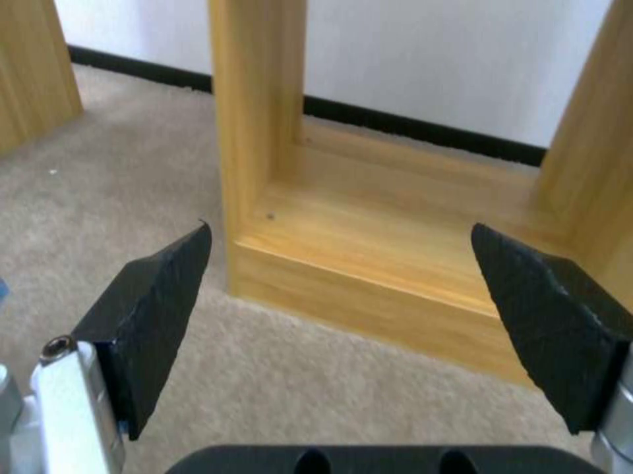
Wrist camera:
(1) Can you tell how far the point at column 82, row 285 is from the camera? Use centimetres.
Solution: Its depth is about 55.0 centimetres.
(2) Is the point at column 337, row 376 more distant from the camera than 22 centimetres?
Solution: yes
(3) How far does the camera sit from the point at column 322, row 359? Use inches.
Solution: Looks like 19.9 inches.
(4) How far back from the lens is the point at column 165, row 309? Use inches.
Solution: Its depth is about 3.6 inches.
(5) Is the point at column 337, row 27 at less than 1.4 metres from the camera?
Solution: yes
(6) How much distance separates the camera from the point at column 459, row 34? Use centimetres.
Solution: I'd estimate 89.3 centimetres.
